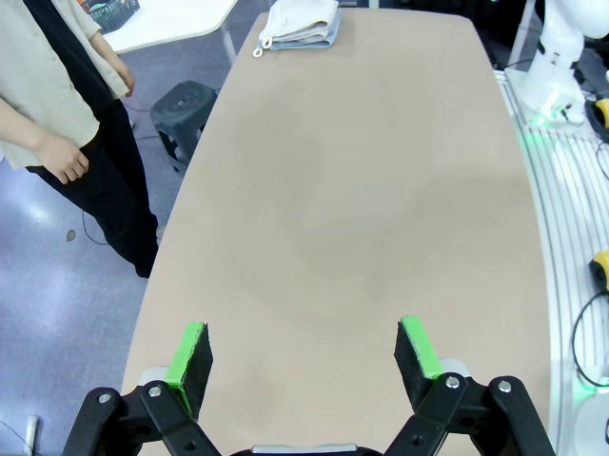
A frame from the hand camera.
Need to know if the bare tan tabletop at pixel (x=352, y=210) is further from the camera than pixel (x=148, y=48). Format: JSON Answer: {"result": false}
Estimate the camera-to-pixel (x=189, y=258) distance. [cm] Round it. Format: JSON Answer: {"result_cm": 51}
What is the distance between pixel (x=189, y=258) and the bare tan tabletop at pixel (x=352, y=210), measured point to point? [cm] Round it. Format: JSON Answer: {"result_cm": 26}
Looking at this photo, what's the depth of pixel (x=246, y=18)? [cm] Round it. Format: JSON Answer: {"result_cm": 251}
